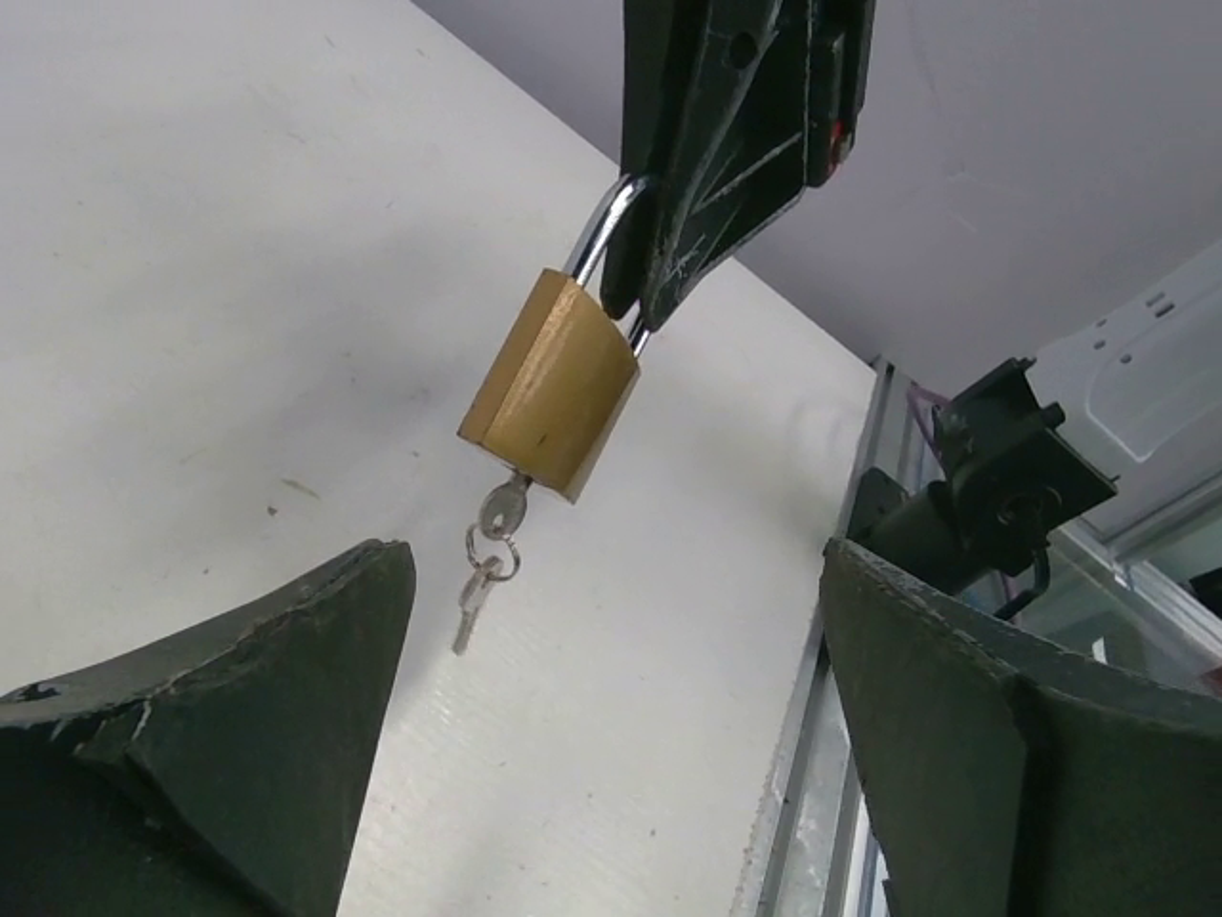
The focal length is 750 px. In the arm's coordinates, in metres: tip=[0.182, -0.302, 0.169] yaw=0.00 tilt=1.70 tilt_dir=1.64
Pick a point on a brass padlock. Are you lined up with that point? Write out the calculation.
Brass padlock: at (554, 392)
Going straight down, the gripper lands at: (381, 825)
Gap right in the picture ≈ -0.011 m (as if seen from straight overhead; perspective puts the point's pixel right of the landing spot)
Gap up in the picture ≈ 0.066 m
Picture right, in the arm's axes = (cos(yaw), sin(yaw)) = (cos(0.00), sin(0.00)) = (1.000, 0.000)
Picture up, in the arm's axes = (-sin(yaw), cos(yaw)) = (0.000, 1.000)
Move = gap right · picture right + gap up · picture up = -0.011 · (1.000, 0.000) + 0.066 · (0.000, 1.000) = (-0.011, 0.066) m
Goal = tip + move = (0.182, -0.302) + (-0.011, 0.066) = (0.171, -0.236) m
Distance to move = √((-0.011)² + 0.066²) = 0.067 m
Lined up (within 0.02 m)? 0.067 ≥ 0.02, so no
